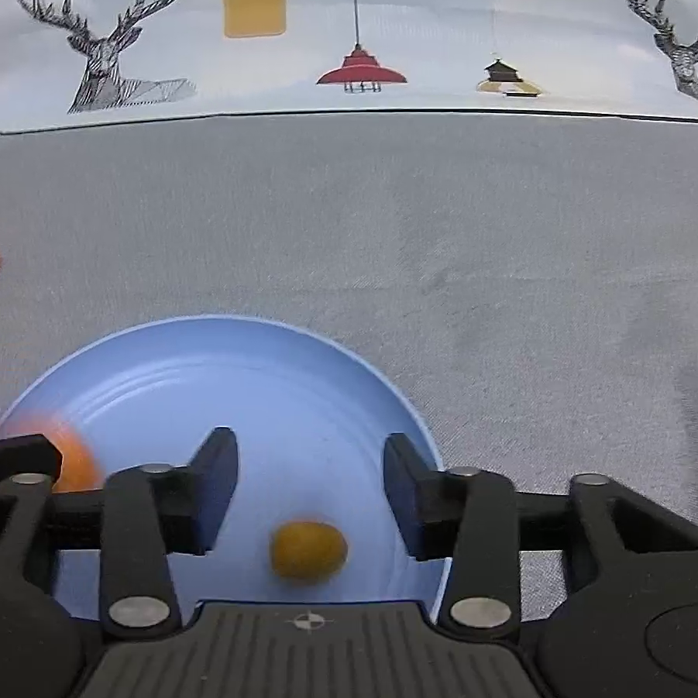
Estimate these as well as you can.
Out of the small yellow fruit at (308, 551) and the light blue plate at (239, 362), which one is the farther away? the light blue plate
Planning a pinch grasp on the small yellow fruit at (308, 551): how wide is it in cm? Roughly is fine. 3 cm
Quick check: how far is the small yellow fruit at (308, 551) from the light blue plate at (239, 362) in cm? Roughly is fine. 10 cm
